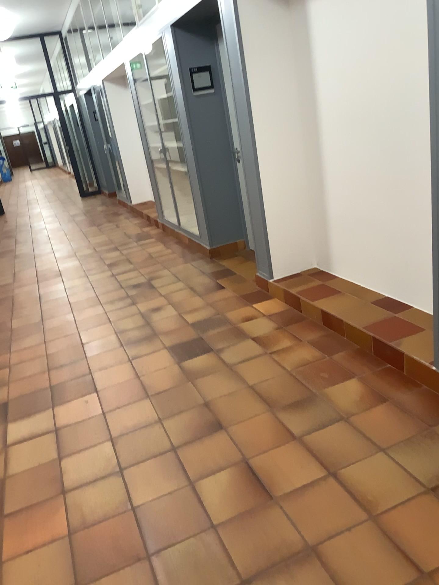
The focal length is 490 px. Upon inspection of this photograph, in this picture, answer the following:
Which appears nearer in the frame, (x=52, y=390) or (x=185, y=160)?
(x=52, y=390)

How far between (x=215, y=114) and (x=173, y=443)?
3.37 metres

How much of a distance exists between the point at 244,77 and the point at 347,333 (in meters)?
1.82

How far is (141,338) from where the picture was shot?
11.2 ft

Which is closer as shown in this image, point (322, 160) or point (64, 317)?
point (322, 160)

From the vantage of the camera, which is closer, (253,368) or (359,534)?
(359,534)

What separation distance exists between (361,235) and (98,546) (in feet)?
7.74

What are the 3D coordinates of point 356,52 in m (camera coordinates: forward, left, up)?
(2.72, -0.77, 1.31)

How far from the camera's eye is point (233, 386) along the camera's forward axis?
2.63m

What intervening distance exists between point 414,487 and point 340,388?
70 centimetres

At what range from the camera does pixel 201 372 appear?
2818 mm

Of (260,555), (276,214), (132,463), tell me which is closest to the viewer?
(260,555)

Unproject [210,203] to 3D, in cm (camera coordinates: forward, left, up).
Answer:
(488, 8, 83)

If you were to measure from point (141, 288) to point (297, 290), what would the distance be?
1.57m

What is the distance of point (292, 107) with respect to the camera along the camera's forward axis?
11.2 ft

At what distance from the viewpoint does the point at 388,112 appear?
2.62m

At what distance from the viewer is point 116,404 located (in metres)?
2.65

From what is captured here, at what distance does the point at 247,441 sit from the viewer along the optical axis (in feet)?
7.16

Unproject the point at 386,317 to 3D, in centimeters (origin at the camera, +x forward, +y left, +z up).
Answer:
(280, -97, -18)

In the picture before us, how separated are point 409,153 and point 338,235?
96 cm

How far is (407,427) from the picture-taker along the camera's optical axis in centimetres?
207

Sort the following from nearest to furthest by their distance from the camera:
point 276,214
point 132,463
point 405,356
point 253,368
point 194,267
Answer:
point 132,463, point 405,356, point 253,368, point 276,214, point 194,267

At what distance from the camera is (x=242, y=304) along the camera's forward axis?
12.0ft
